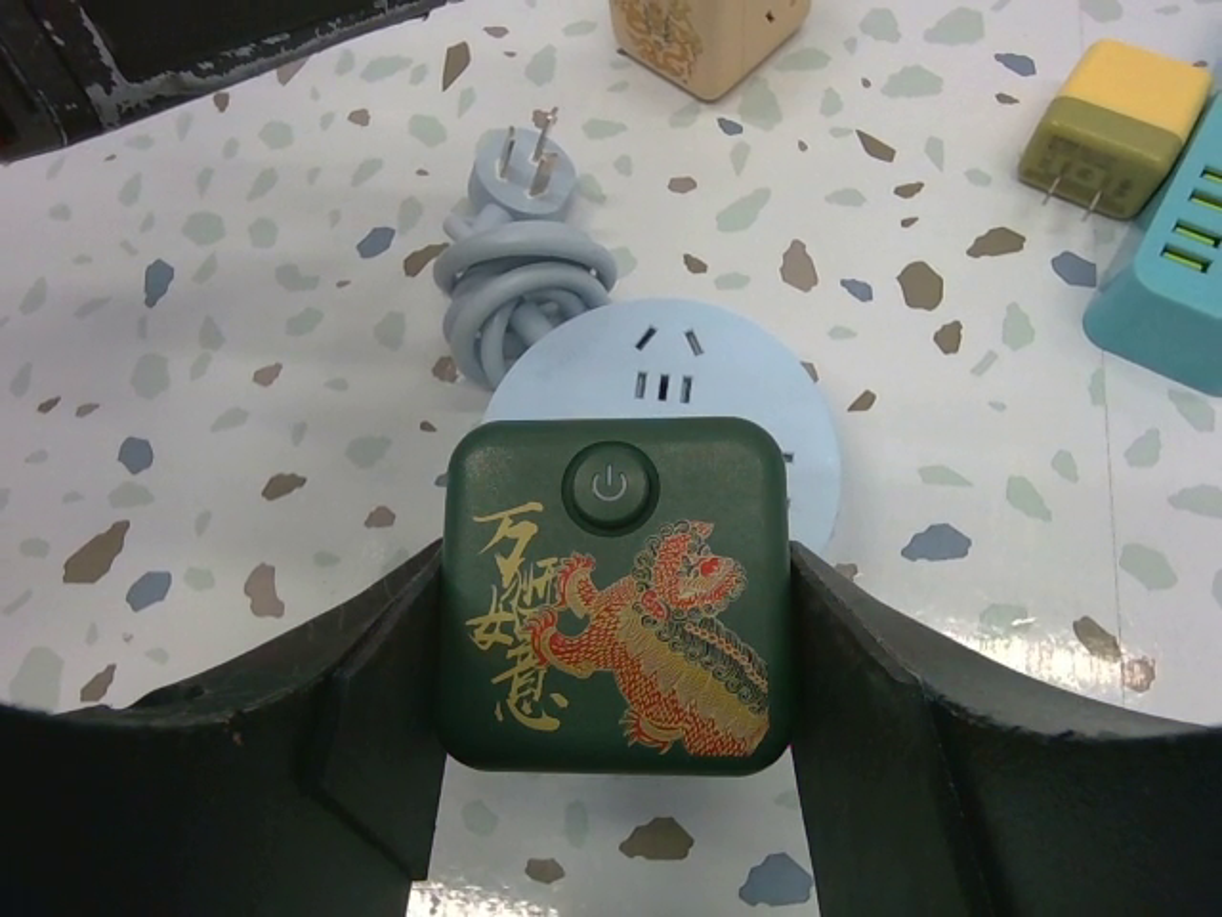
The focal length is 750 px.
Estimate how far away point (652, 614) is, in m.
0.117
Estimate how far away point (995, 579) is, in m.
0.213
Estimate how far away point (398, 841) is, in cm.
10.4
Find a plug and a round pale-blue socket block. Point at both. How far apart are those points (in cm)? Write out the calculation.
Plug: pixel (522, 176), depth ≈ 25.6 cm
Round pale-blue socket block: pixel (669, 363), depth ≈ 21.0 cm
Gap across the image ≈ 8.5 cm
Depth gap = 25.6 - 21.0 = 4.6 cm
Distance = sqrt(gap across the image^2 + depth gap^2) = sqrt(8.5^2 + 4.6^2) = 9.7 cm
